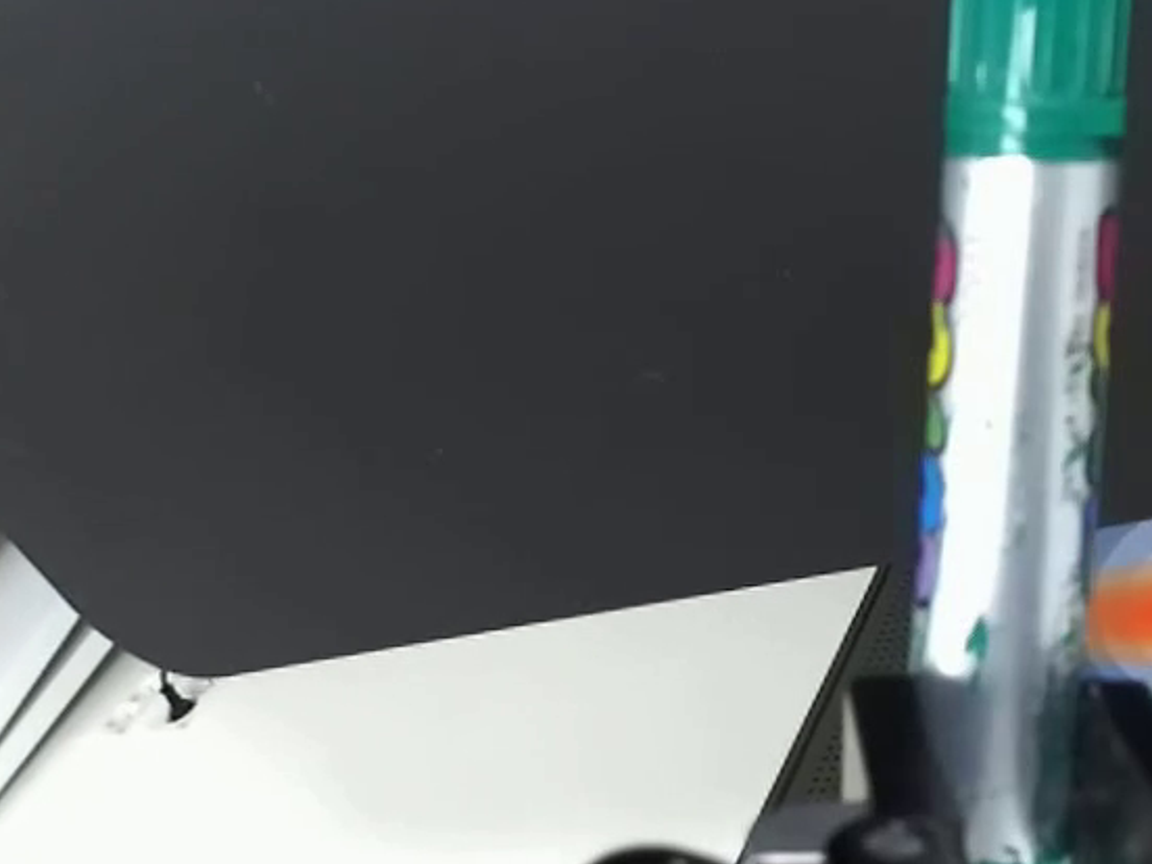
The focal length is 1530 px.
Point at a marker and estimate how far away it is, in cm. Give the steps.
Pixel: (990, 591)
Edges: (928, 382), (1101, 393)
Apparent size = √((1101 − 928)² + (393 − 382)²) = 173 px
True size ≈ 1.8 cm
Distance = focal length × true size ÷ apparent size = 1530 × 1.8 ÷ 173 = 15.9 cm
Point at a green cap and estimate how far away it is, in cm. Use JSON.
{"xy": [1046, 80], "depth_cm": 15.1}
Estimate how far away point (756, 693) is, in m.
1.17
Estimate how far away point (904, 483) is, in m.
0.44
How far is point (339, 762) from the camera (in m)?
1.40
